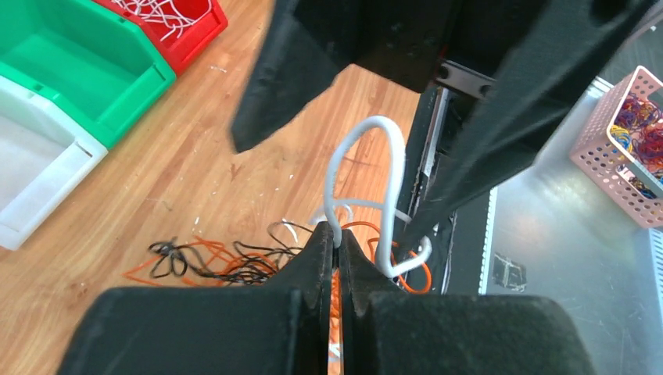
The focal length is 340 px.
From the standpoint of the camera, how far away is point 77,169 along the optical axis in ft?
1.071

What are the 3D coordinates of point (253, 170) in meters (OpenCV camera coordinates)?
(-0.105, -0.025, 0.423)

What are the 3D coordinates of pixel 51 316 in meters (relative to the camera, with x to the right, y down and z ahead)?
(-0.261, 0.114, 0.304)

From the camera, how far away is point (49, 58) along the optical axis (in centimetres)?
39.3

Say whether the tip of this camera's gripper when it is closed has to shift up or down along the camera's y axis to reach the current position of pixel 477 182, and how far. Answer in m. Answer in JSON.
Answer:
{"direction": "up", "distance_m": 0.021}

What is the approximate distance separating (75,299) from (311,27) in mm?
347

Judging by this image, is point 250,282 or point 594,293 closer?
point 250,282

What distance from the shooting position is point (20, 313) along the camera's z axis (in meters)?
0.298

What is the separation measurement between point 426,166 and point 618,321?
38.0 centimetres

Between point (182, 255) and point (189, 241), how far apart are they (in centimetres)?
1.7

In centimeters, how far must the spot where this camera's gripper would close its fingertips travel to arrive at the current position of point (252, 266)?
25.5

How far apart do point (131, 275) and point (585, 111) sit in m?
0.867

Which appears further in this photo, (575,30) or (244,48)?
(244,48)

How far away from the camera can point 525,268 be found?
495mm

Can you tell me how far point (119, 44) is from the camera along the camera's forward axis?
38.1 cm

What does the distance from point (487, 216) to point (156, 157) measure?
0.461 metres

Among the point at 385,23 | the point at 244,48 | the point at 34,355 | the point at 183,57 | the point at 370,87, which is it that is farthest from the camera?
the point at 370,87

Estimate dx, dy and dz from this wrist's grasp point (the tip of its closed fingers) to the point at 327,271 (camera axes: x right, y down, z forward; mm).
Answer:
(-2, 4, -55)

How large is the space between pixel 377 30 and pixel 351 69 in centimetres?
41.9

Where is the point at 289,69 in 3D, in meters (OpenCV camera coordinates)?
(-0.017, -0.043, 0.119)

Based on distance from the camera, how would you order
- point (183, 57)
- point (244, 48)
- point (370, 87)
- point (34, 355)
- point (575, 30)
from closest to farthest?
point (575, 30)
point (34, 355)
point (183, 57)
point (244, 48)
point (370, 87)

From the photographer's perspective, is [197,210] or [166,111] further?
[166,111]

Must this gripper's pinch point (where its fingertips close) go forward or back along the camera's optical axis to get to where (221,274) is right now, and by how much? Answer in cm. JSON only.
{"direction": "forward", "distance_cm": 20.9}

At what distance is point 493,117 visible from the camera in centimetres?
8.9

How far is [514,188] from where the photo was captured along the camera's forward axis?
0.555 m

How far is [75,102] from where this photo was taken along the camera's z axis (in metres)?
0.383

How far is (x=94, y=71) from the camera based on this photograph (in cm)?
40.4
